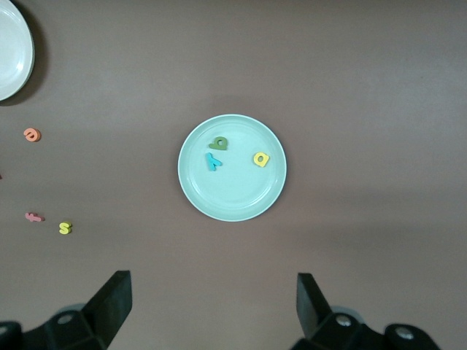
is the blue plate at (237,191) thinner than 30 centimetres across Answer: Yep
